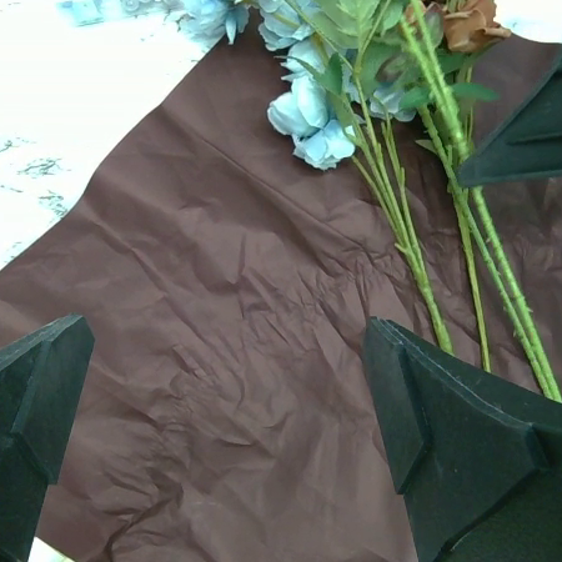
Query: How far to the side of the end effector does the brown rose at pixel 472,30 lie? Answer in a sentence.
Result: To line the gripper up with the brown rose at pixel 472,30, it needs to move 16 centimeters to the right.
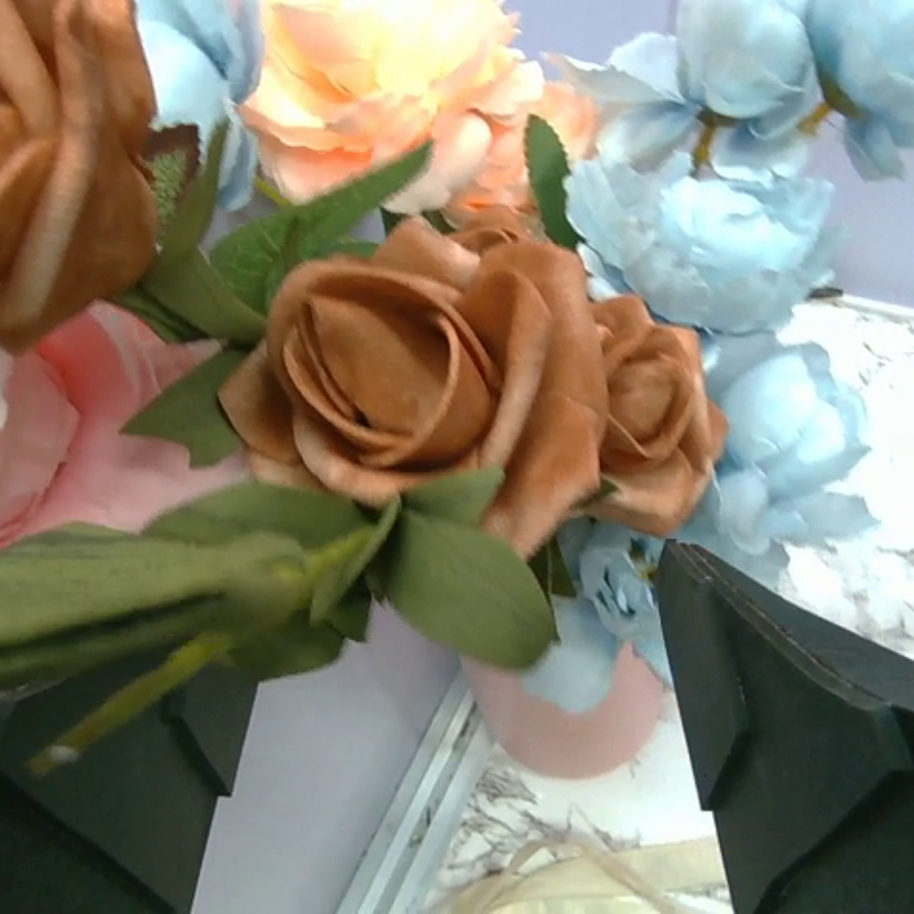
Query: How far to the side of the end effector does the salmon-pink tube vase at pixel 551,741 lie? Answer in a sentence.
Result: To line the gripper up with the salmon-pink tube vase at pixel 551,741, it needs to move 4 centimeters to the right.
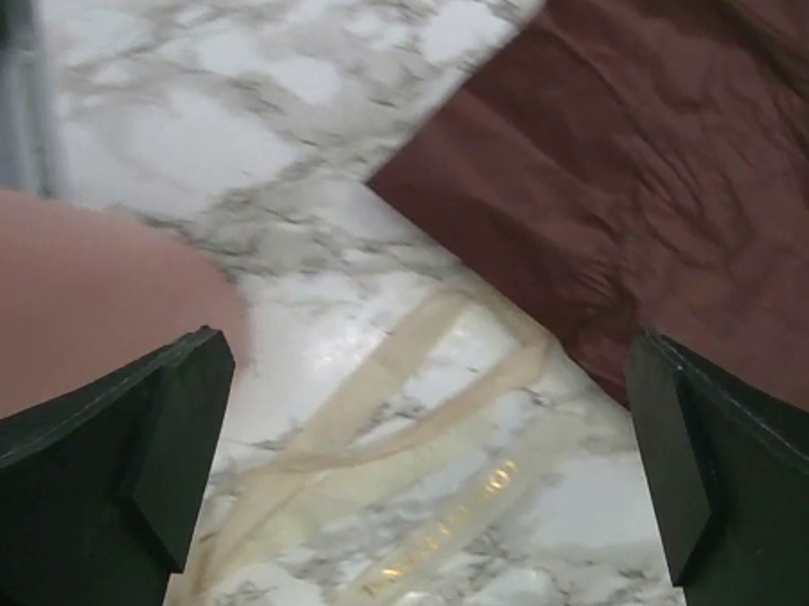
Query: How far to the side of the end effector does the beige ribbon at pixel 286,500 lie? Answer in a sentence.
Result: To line the gripper up with the beige ribbon at pixel 286,500, it needs to move 9 centimeters to the left.
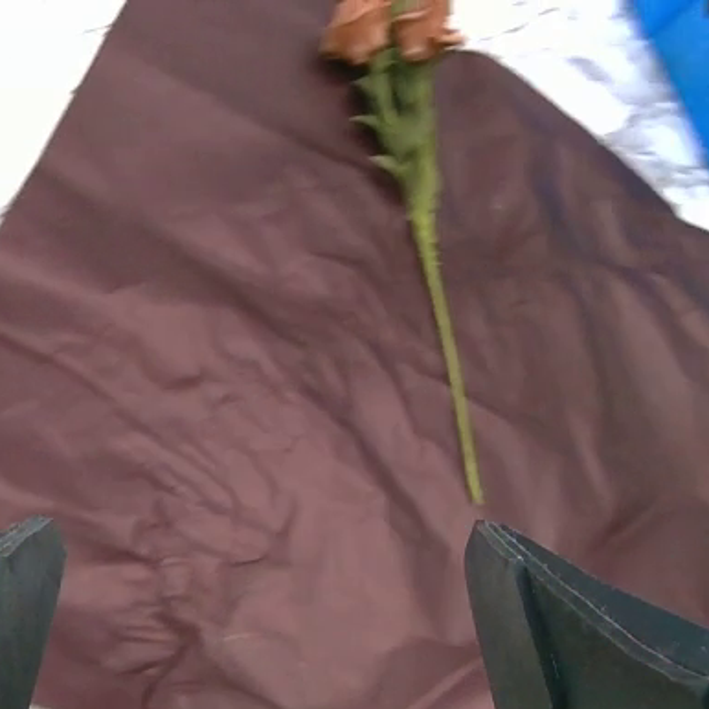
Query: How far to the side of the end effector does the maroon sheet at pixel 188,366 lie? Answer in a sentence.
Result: To line the gripper up with the maroon sheet at pixel 188,366, it needs to move 5 centimeters to the left.
